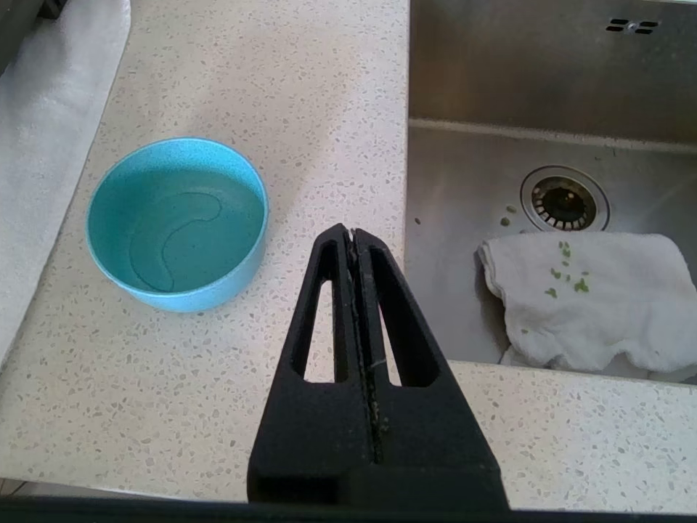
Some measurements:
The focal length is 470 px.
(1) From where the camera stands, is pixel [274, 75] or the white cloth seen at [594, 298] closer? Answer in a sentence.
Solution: That would be pixel [274, 75].
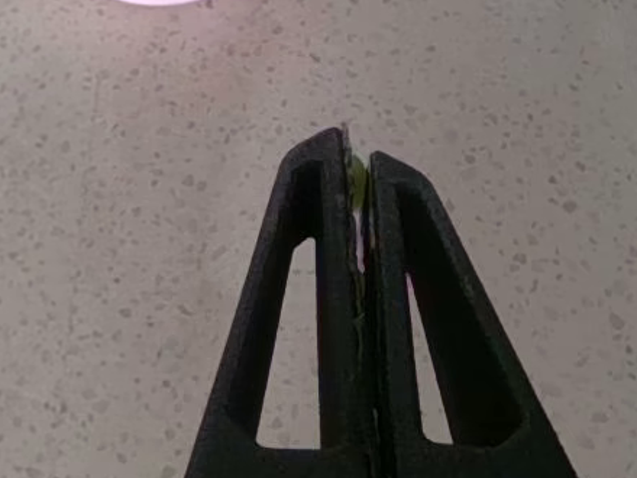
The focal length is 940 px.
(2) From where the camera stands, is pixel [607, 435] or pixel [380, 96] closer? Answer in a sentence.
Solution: That would be pixel [607, 435].
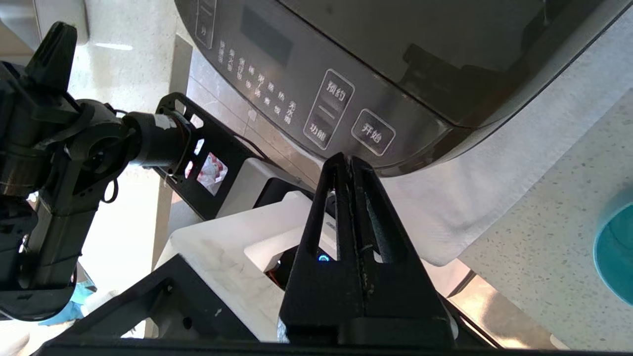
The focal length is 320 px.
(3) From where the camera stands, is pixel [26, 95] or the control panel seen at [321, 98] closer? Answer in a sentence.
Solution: That would be the control panel seen at [321, 98].
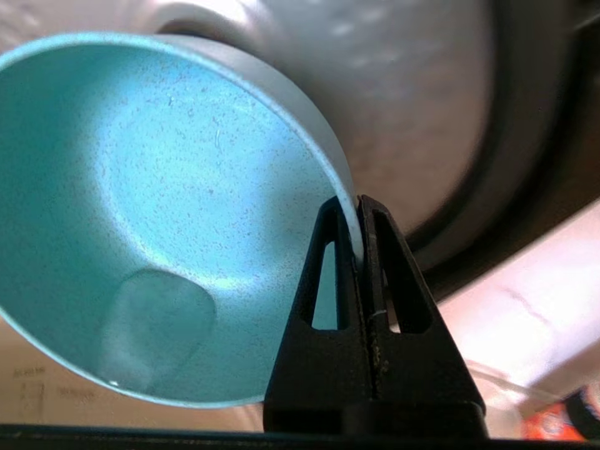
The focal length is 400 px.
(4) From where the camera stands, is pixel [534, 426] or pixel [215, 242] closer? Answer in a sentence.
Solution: That would be pixel [215, 242].
